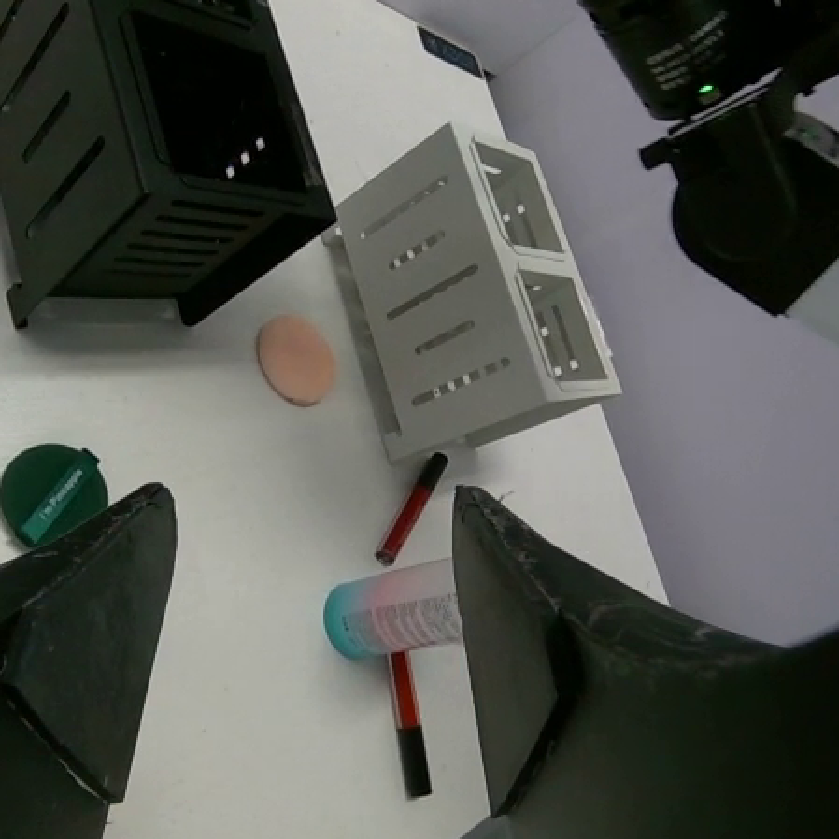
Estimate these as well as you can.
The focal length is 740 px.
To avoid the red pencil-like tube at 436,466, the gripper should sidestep left.
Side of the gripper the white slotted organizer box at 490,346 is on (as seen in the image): right
